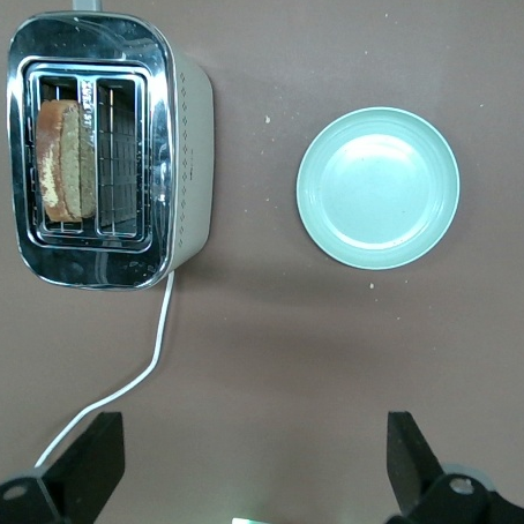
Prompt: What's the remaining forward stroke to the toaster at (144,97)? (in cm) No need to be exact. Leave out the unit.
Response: 24

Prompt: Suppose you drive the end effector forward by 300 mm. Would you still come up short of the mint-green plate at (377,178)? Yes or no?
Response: yes

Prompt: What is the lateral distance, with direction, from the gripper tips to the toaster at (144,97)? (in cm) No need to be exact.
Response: 11 left

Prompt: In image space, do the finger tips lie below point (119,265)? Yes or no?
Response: yes

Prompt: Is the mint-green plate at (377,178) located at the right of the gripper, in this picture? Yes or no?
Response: yes

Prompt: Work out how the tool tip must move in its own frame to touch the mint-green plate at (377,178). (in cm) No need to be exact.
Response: 13 right / 12 up / 41 forward

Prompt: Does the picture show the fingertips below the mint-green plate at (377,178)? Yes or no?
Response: yes

